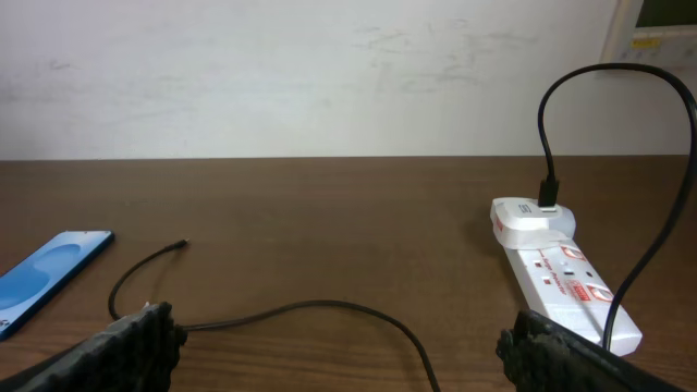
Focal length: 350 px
### Which direction in the camera image, left or right, would you advise sending the gripper so it ends up nearer the white adapter seen at (567, 294)?
Right.

### Would a block dropped immediately to the image-right of the phone seen at (37, 278) crowd the space between the phone seen at (37, 278) and the white adapter seen at (567, 294)?
Yes.

